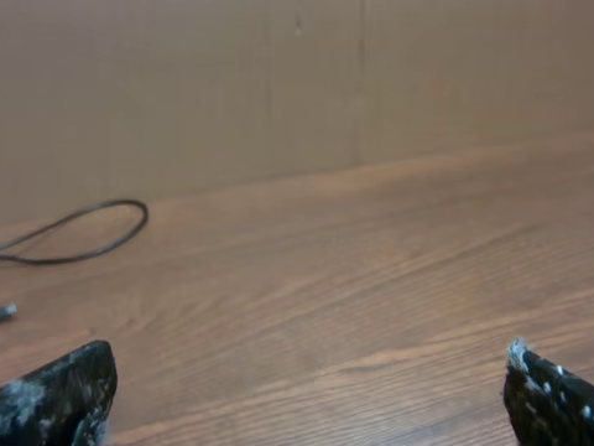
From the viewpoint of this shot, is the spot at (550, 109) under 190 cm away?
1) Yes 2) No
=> 1
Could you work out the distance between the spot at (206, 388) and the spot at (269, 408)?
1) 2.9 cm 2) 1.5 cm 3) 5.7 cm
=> 3
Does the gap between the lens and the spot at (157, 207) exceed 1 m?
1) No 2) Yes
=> 1
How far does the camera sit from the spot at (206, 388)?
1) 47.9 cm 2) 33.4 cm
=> 2
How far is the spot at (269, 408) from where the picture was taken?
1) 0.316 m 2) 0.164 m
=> 1
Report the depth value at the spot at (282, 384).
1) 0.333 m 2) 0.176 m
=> 1
